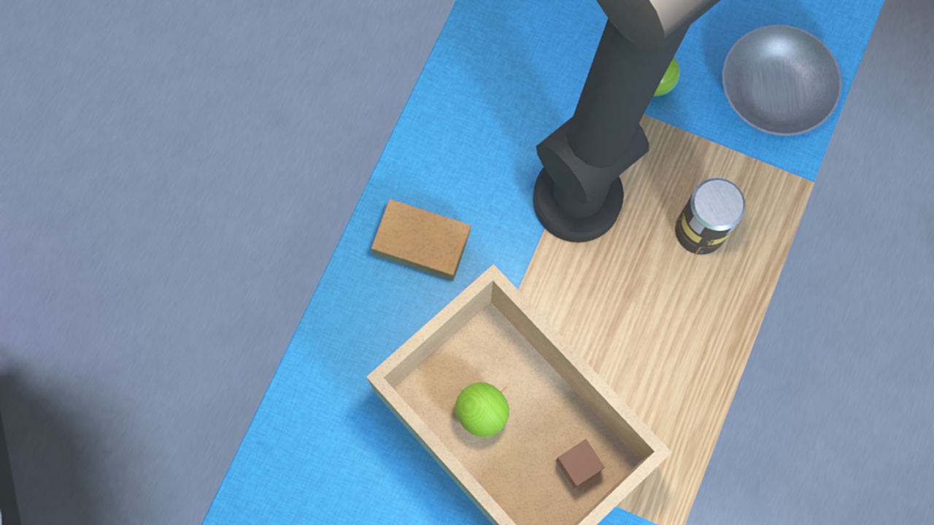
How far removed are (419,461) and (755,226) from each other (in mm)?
529

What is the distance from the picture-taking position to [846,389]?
234.9 centimetres

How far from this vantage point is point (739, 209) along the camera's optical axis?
145.0 centimetres

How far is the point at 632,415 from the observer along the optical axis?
4.559ft

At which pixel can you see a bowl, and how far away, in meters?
(781,80), 1.620 meters

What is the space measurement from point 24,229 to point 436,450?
4.530 feet

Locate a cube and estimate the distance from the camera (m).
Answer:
(579,463), 1.451 m

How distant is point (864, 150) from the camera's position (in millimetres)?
2473

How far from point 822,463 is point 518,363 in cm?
103.4

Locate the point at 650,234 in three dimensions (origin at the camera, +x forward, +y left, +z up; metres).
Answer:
(1.569, -0.238, 0.036)

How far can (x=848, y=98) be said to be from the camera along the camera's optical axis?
2.501 m

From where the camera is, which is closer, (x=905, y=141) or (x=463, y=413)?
(x=463, y=413)

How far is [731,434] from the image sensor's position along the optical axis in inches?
91.60

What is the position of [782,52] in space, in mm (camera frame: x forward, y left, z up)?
(1622, -423, 282)

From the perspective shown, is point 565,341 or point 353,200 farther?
point 353,200

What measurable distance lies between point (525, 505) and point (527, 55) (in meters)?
0.597

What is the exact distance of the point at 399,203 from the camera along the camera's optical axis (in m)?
1.545

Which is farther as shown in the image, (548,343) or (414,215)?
(414,215)

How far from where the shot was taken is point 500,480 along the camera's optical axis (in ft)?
4.876
